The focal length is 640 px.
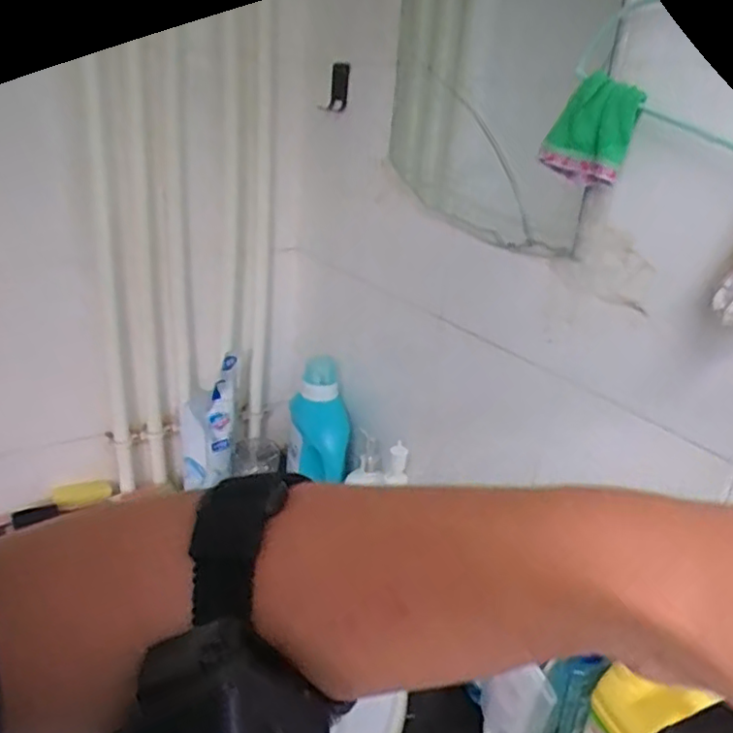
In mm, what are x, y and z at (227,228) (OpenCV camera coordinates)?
(-213, -211, 985)

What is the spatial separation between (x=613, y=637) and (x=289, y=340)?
37.37 inches

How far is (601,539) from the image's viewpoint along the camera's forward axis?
0.505 feet

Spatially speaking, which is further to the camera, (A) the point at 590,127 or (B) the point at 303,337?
(B) the point at 303,337

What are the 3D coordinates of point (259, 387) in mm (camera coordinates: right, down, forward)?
(-184, 36, 1105)

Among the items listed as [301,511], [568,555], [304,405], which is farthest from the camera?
[304,405]

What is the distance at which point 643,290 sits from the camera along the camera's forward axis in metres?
0.580

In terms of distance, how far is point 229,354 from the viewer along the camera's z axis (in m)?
1.047

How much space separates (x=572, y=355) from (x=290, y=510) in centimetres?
50.8

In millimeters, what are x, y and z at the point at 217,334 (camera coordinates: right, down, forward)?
(-242, -53, 1047)

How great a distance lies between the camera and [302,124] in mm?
1022

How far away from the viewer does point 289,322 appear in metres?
1.057

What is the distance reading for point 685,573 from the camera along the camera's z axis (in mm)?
142

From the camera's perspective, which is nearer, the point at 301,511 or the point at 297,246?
the point at 301,511

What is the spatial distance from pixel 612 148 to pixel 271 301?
1.956 feet

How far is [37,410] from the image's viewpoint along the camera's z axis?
3.871 ft

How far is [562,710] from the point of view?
0.658m

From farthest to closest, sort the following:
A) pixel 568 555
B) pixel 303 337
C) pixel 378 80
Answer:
pixel 303 337 → pixel 378 80 → pixel 568 555

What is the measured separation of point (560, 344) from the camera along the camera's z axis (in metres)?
0.670

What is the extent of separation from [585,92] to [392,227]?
1.483ft

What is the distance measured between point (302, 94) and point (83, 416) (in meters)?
0.695

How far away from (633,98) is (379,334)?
0.646 metres

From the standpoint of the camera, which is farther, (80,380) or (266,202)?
(80,380)
